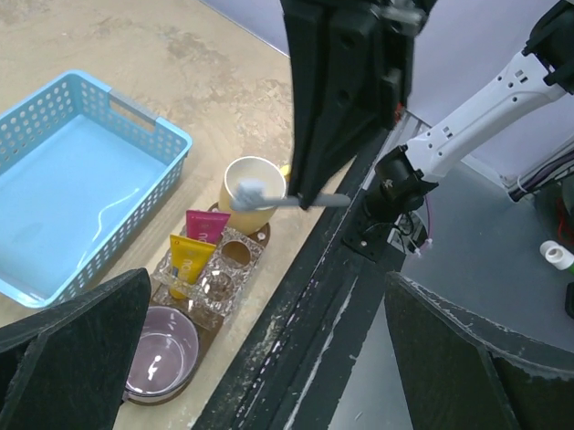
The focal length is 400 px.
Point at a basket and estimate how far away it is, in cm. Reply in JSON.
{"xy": [26, 205], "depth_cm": 52.7}
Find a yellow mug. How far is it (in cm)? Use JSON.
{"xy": [252, 167], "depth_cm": 53.2}
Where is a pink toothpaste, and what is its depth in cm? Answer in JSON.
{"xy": [206, 224], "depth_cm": 41.9}
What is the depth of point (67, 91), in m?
0.573
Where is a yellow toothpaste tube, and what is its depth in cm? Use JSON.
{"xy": [190, 251], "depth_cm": 39.9}
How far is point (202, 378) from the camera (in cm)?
49.3
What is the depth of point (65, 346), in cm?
8.9
